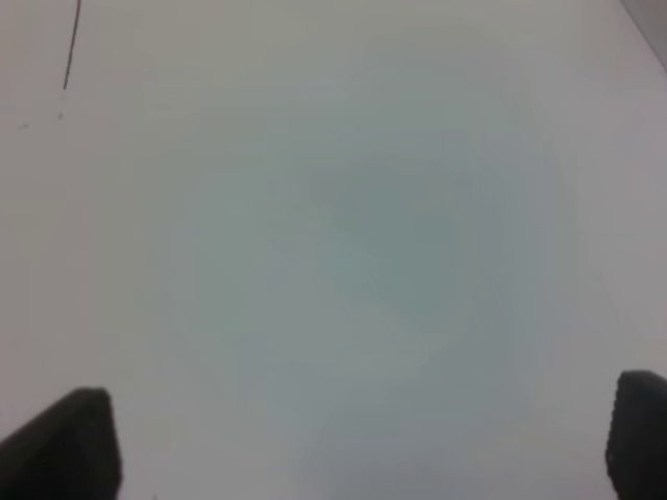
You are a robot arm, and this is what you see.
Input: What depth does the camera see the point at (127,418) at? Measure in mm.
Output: 357 mm from the camera.
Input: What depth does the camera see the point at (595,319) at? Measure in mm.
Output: 370 mm from the camera.
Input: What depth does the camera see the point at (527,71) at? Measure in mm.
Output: 492 mm from the camera.
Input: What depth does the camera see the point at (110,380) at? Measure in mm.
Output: 371 mm from the camera.
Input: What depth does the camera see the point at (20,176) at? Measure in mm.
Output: 471 mm from the camera.
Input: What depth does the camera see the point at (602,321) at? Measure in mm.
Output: 370 mm from the camera.
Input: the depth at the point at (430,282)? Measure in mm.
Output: It's roughly 394 mm from the lens.
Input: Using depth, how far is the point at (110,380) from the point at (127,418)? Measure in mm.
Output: Roughly 27 mm in a straight line.
